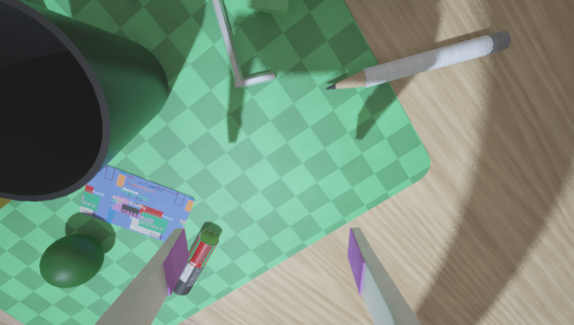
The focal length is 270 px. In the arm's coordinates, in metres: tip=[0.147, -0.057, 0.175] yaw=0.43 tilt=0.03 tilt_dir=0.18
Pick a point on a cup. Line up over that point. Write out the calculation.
Cup: at (65, 100)
Where the gripper would land: (271, 179)
Error right in the picture ~ -0.131 m
Error up in the picture ~ 0.071 m
Picture right, in the arm's axes = (cos(yaw), sin(yaw)) = (cos(0.43), sin(0.43)) = (0.909, 0.417)
Picture up, in the arm's axes = (-sin(yaw), cos(yaw)) = (-0.417, 0.909)
Move = error right * picture right + error up * picture up = -0.131 * (0.909, 0.417) + 0.071 * (-0.417, 0.909) = (-0.149, 0.010) m
Target = tip + move = (0.147, -0.057) + (-0.149, 0.010) = (-0.002, -0.047) m
Distance to move = sqrt((-0.149)**2 + 0.010**2) = 0.149 m
Lined up to begin with (within 0.02 m)? 0.149 >= 0.02, so no
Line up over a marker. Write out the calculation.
Marker: at (427, 61)
Where the gripper would land: (271, 179)
Error right in the picture ~ 0.110 m
Error up in the picture ~ 0.094 m
Picture right, in the arm's axes = (cos(yaw), sin(yaw)) = (cos(0.43), sin(0.43)) = (0.909, 0.417)
Picture up, in the arm's axes = (-sin(yaw), cos(yaw)) = (-0.417, 0.909)
Move = error right * picture right + error up * picture up = 0.110 * (0.909, 0.417) + 0.094 * (-0.417, 0.909) = (0.061, 0.131) m
Target = tip + move = (0.147, -0.057) + (0.061, 0.131) = (0.208, 0.074) m
Distance to move = sqrt(0.061**2 + 0.131**2) = 0.145 m
Lined up to begin with (within 0.02 m)? 0.145 >= 0.02, so no
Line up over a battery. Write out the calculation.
Battery: at (196, 261)
Where the gripper would land: (271, 179)
Error right in the picture ~ -0.066 m
Error up in the picture ~ -0.069 m
Picture right, in the arm's axes = (cos(yaw), sin(yaw)) = (cos(0.43), sin(0.43)) = (0.909, 0.417)
Picture up, in the arm's axes = (-sin(yaw), cos(yaw)) = (-0.417, 0.909)
Move = error right * picture right + error up * picture up = -0.066 * (0.909, 0.417) + (-0.069) * (-0.417, 0.909) = (-0.031, -0.090) m
Target = tip + move = (0.147, -0.057) + (-0.031, -0.090) = (0.116, -0.147) m
Distance to move = sqrt((-0.031)**2 + (-0.090)**2) = 0.095 m
Lined up to begin with (within 0.02 m)? 0.095 >= 0.02, so no
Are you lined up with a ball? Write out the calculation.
Ball: at (72, 261)
Where the gripper would land: (271, 179)
Error right in the picture ~ -0.155 m
Error up in the picture ~ -0.050 m
Picture right, in the arm's axes = (cos(yaw), sin(yaw)) = (cos(0.43), sin(0.43)) = (0.909, 0.417)
Picture up, in the arm's axes = (-sin(yaw), cos(yaw)) = (-0.417, 0.909)
Move = error right * picture right + error up * picture up = -0.155 * (0.909, 0.417) + (-0.050) * (-0.417, 0.909) = (-0.120, -0.110) m
Target = tip + move = (0.147, -0.057) + (-0.120, -0.110) = (0.027, -0.167) m
Distance to move = sqrt((-0.120)**2 + (-0.110)**2) = 0.163 m
Lined up (within 0.02 m)? 0.163 >= 0.02, so no
